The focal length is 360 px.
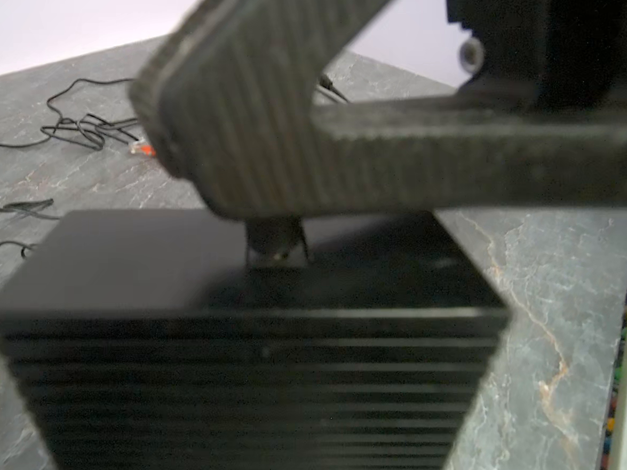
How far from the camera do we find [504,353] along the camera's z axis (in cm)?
27.8

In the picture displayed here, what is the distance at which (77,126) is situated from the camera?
365 millimetres

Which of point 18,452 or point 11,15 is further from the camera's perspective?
point 11,15

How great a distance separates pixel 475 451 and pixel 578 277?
196 mm

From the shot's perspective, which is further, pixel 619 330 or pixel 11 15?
pixel 11 15

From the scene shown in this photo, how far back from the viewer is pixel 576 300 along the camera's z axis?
329 mm

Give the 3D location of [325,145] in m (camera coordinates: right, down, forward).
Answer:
(0.001, -0.009, 0.039)

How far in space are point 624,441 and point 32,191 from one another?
46.6 centimetres

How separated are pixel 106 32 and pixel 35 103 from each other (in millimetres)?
228

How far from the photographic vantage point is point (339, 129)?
1.55 inches

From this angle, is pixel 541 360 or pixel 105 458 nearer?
pixel 105 458

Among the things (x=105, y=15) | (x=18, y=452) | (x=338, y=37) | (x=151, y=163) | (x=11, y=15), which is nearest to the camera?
(x=338, y=37)

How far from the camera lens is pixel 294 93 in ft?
0.119

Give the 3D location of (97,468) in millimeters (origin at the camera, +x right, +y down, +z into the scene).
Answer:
(-35, 36, 53)

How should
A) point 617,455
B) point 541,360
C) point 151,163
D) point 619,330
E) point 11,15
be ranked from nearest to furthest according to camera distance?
point 617,455
point 541,360
point 619,330
point 151,163
point 11,15

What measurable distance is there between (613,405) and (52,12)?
2.404 ft

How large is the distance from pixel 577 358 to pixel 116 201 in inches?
14.70

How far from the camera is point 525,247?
1.198 feet

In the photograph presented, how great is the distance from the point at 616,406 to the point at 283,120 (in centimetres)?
31.8

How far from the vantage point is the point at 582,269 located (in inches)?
14.11

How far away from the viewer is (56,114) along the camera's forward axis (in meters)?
0.386

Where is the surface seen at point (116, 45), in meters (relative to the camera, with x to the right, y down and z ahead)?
(-0.341, -0.309, 0.576)

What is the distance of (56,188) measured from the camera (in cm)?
29.9
